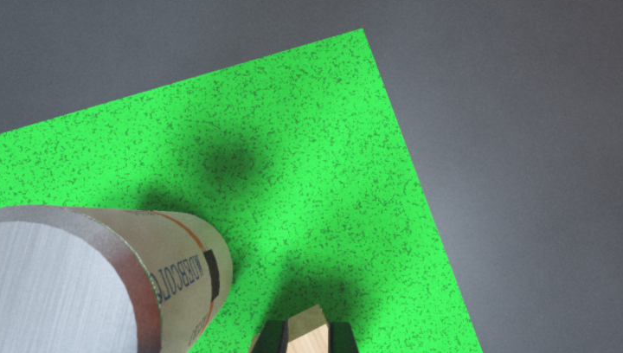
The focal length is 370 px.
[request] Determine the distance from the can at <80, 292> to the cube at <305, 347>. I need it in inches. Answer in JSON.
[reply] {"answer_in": 4.2}
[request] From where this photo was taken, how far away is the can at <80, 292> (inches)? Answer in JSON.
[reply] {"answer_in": 3.4}
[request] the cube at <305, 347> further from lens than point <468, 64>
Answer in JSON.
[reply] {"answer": false}
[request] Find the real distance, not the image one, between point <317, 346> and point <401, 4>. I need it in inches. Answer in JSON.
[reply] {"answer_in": 8.0}
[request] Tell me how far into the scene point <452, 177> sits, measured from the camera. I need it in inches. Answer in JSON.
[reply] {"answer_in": 8.7}
